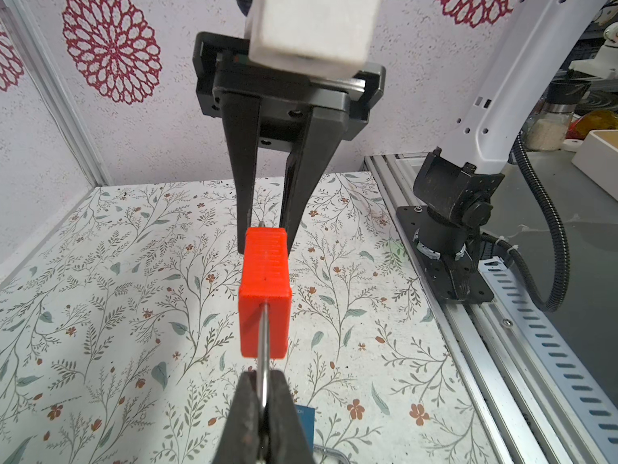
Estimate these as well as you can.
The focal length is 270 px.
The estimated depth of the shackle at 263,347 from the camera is 0.091 meters.
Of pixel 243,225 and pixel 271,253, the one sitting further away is pixel 243,225.
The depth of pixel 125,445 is 0.260 meters.
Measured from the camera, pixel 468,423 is 0.307 meters away.
